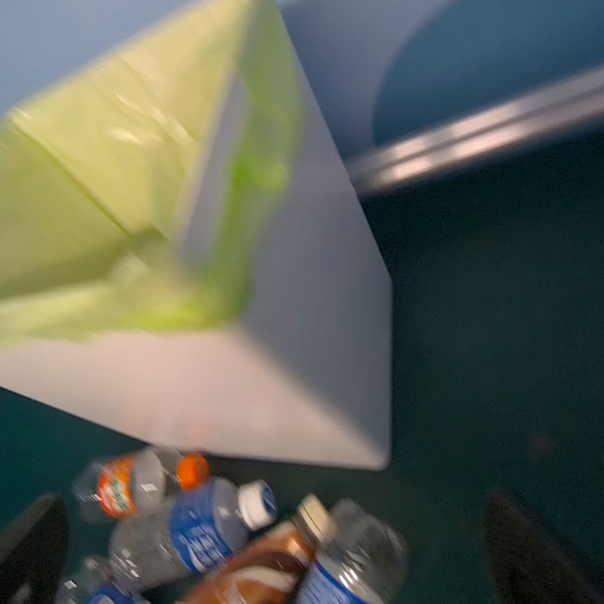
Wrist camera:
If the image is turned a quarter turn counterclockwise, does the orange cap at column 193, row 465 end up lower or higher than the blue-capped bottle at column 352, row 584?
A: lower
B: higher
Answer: A
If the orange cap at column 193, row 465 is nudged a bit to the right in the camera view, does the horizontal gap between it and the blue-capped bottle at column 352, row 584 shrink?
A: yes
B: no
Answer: A
